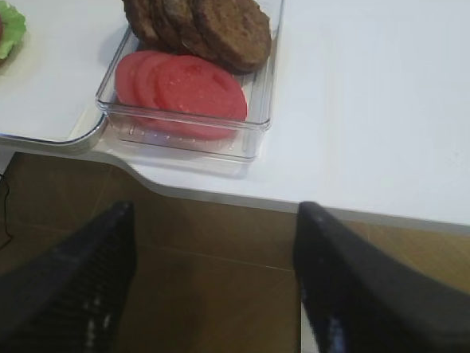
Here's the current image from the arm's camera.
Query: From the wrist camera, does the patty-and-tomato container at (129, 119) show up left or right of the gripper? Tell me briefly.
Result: My answer: left.
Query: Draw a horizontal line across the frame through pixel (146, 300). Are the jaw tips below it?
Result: No.
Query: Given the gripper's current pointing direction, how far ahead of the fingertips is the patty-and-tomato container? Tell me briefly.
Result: Approx. 185 mm.
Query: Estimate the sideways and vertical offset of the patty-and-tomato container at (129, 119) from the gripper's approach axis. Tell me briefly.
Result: It's 67 mm left and 22 mm down.
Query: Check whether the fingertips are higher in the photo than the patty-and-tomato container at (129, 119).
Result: No.
